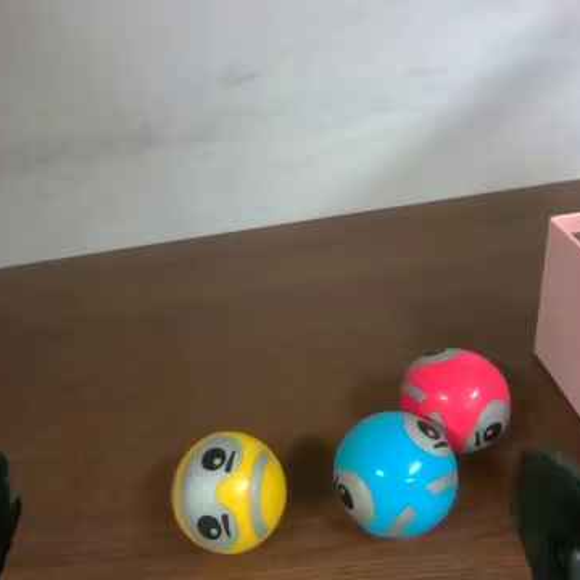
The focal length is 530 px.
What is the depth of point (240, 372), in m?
0.396
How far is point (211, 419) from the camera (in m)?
0.357
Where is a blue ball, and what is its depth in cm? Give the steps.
Position in the image: (393, 474)
Edges: (395, 411), (395, 537)
Size in pixels = 537 − 411 = 126 px
Actual size ≈ 5.7 cm
Depth = focal length × actual size ÷ size in pixels = 530 × 5.7 ÷ 126 = 24.0 cm
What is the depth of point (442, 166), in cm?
59.7
